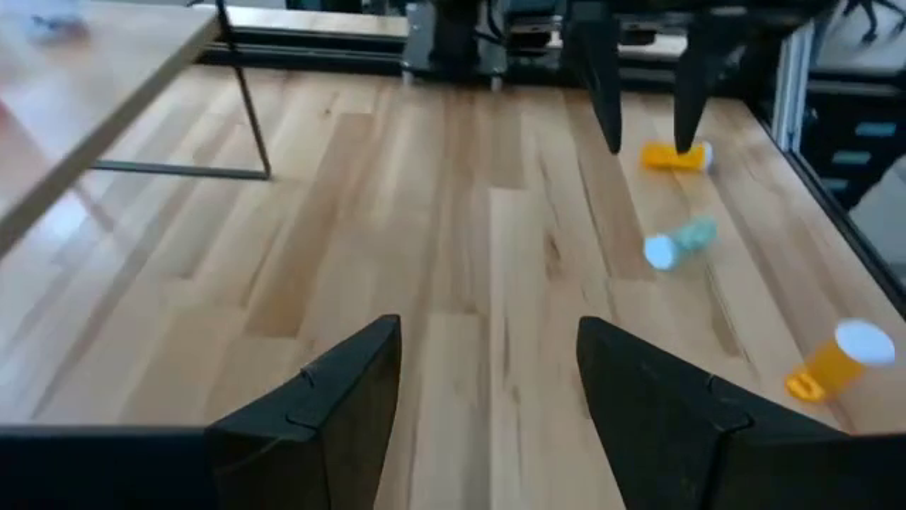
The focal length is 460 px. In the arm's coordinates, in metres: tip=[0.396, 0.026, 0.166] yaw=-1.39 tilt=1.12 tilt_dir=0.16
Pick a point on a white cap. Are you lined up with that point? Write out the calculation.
White cap: at (867, 344)
Going straight down, the gripper lands: below the picture
Error right in the picture ≈ 0.226 m
Error up in the picture ≈ 0.083 m
Picture right, in the arm's axes = (cos(yaw), sin(yaw)) = (cos(-1.39), sin(-1.39)) = (0.180, -0.984)
Picture up, in the arm's axes = (-sin(yaw), cos(yaw)) = (0.984, 0.180)
Move = error right · picture right + error up · picture up = 0.226 · (0.180, -0.984) + 0.083 · (0.984, 0.180) = (0.122, -0.207) m
Goal = tip + move = (0.396, 0.026) + (0.122, -0.207) = (0.518, -0.181) m
Length of the move = √(0.122² + (-0.207)²) = 0.240 m
Lined up (within 0.02 m)? 0.240 ≥ 0.02, so no
